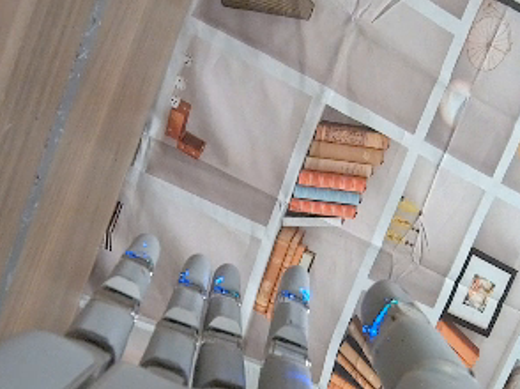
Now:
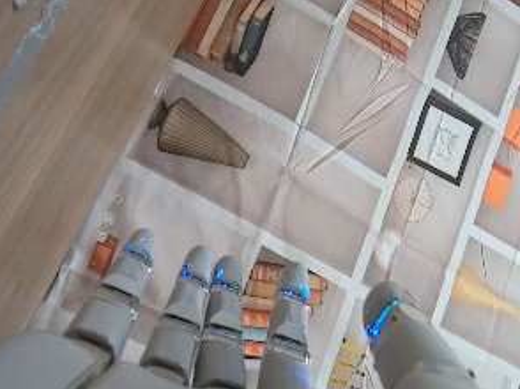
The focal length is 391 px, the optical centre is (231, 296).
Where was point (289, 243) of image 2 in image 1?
[352, 100]
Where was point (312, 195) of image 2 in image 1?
[378, 45]
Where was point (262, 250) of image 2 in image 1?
[326, 109]
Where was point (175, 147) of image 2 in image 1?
[239, 1]
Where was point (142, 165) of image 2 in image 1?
[207, 23]
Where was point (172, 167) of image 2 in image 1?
[236, 23]
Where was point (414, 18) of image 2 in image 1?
out of view
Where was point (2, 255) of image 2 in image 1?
[108, 118]
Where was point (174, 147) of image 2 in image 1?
[237, 1]
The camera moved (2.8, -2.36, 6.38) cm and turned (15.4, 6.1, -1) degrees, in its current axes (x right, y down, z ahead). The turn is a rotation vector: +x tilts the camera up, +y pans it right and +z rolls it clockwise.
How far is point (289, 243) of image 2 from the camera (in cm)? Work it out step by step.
Same point in image 1: (352, 100)
Lens distortion: small, but non-square pixels can throw off triangulation
Depth ≈ 50.5 cm
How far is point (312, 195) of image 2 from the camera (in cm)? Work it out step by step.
Same point in image 1: (378, 45)
Lens distortion: small, but non-square pixels can throw off triangulation
Depth ≈ 51.8 cm
